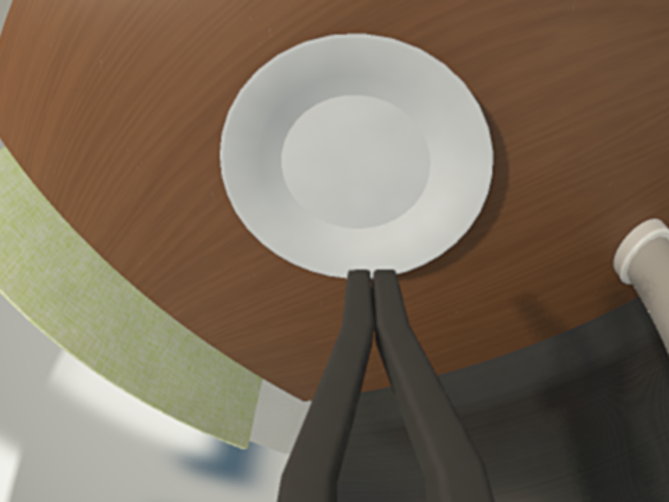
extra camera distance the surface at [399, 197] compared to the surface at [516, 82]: 3 in.
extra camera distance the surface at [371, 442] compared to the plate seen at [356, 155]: 14 in.
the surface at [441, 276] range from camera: 12 in.
